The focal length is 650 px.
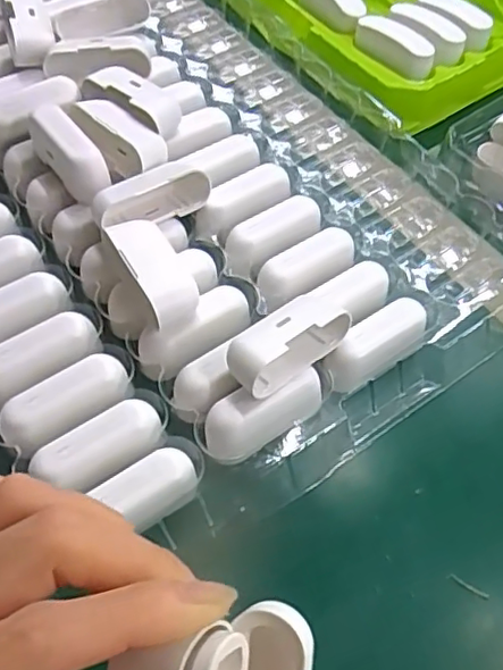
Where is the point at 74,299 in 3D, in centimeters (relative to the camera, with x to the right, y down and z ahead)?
(-9.1, -1.8, 34.5)

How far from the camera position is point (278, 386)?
1.014 feet

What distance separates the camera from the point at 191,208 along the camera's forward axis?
37.5 centimetres

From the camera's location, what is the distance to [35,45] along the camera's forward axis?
1.407 ft

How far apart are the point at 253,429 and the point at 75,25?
0.296 meters

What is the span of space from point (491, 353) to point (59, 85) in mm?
296

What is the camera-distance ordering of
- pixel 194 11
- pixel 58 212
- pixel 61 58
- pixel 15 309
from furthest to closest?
1. pixel 194 11
2. pixel 61 58
3. pixel 58 212
4. pixel 15 309

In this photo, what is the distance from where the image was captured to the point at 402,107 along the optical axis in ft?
1.506

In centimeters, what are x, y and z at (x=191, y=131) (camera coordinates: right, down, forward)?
(-3.6, -12.4, 40.9)

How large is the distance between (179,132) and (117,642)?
12.56 inches

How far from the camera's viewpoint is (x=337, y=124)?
1.492ft

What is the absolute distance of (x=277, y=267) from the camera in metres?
0.356

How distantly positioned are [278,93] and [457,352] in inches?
9.59

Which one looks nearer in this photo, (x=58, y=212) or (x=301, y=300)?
(x=301, y=300)

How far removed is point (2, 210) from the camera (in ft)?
1.235

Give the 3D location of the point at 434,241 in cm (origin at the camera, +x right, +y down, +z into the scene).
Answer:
(11.4, -5.8, 40.0)

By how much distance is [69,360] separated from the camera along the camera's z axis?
323 millimetres

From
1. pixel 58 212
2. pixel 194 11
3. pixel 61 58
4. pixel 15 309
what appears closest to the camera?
pixel 15 309

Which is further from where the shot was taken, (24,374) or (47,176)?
(47,176)

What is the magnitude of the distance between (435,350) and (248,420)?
10.3cm

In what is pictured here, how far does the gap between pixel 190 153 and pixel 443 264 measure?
0.547 ft

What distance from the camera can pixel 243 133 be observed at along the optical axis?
42.1 cm

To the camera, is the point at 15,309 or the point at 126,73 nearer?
the point at 15,309
